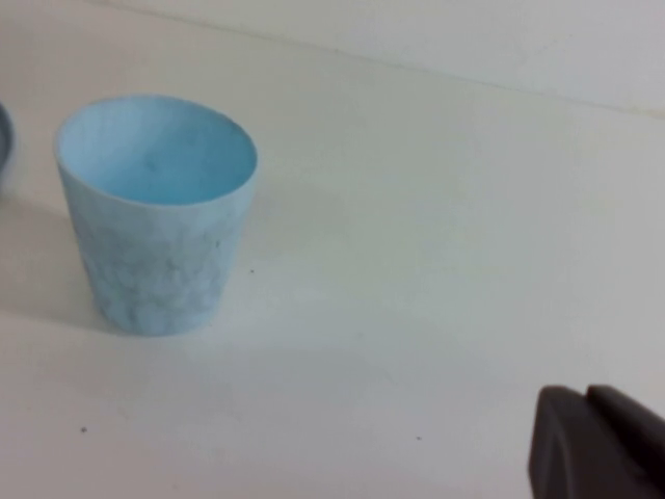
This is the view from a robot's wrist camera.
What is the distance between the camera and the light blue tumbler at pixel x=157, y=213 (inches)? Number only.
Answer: 8.7
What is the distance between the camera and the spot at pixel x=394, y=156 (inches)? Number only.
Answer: 17.4
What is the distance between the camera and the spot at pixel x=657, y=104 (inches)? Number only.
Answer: 22.9
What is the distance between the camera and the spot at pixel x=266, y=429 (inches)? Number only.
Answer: 10.3
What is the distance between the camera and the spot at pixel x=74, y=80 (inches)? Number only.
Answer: 16.7
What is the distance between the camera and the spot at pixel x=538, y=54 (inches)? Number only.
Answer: 21.6
